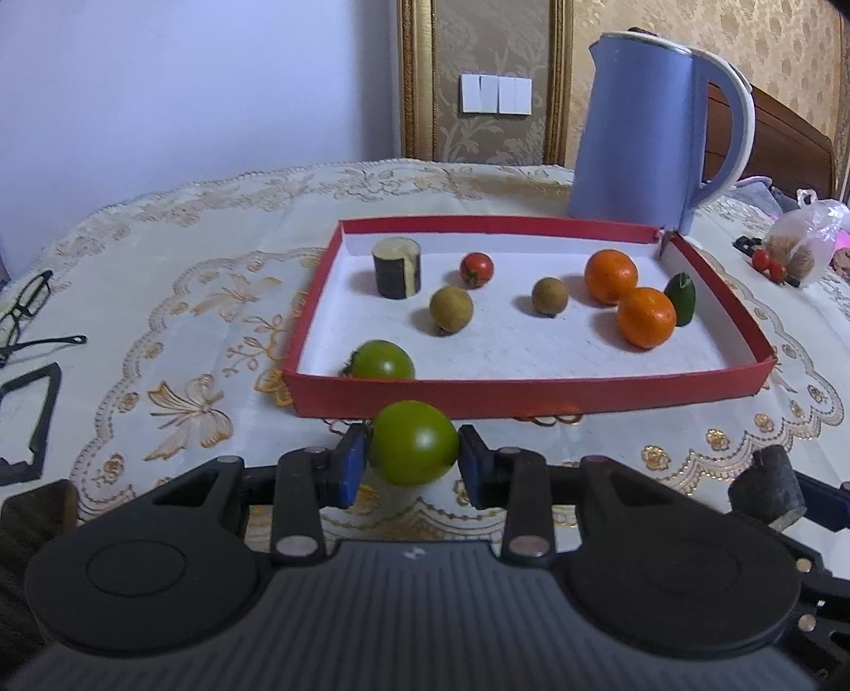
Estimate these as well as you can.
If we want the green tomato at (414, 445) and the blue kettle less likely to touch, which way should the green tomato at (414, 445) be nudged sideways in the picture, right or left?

Left.

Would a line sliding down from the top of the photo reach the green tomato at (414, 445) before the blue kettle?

No.

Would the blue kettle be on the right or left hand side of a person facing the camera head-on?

Left.

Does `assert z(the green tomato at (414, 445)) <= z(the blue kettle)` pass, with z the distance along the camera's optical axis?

Yes.

